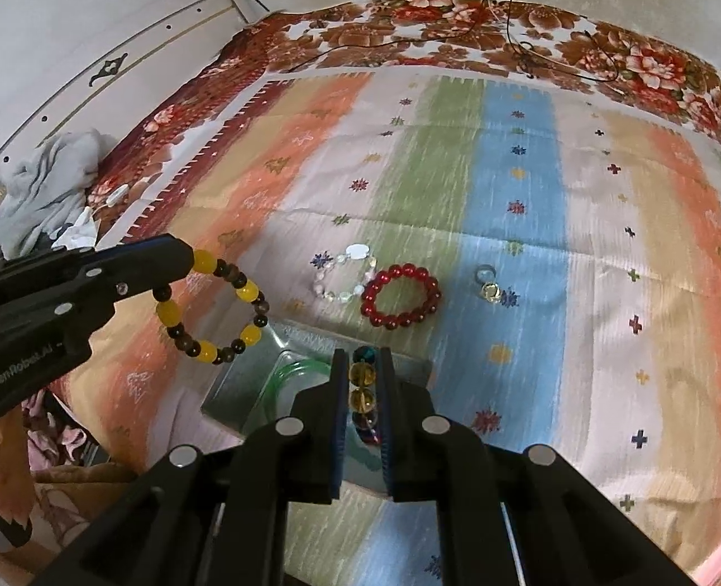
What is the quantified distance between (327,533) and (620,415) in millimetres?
251

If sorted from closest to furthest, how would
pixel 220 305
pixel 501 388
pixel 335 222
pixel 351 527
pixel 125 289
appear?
pixel 125 289 < pixel 351 527 < pixel 501 388 < pixel 220 305 < pixel 335 222

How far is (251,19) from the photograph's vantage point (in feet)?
3.020

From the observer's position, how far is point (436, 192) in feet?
1.257

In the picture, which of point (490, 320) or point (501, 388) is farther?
point (490, 320)

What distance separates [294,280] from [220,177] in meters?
0.262

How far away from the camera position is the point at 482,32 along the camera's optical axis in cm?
63.6

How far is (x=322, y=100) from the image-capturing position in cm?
55.9

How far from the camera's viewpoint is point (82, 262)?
11.5 cm

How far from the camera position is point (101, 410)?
28.6cm

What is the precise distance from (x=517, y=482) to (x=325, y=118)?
0.571 m

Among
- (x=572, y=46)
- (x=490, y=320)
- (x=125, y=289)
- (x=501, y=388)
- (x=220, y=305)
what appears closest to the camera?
(x=125, y=289)

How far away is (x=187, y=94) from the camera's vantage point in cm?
72.4

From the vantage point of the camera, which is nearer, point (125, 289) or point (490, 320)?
point (125, 289)

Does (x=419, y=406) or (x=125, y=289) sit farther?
(x=125, y=289)

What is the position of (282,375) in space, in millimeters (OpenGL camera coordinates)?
(-68, -72, -287)

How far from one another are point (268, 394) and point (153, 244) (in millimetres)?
183

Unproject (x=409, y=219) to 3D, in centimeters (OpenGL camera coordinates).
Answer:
(5.3, 8.1, -36.8)

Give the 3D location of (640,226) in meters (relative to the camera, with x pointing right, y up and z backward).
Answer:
(0.334, 0.075, -0.301)

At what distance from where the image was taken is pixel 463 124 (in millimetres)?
454

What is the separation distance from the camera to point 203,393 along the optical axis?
0.928 ft

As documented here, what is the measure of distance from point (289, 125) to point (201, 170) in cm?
16.8

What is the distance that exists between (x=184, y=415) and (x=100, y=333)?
7.64 inches
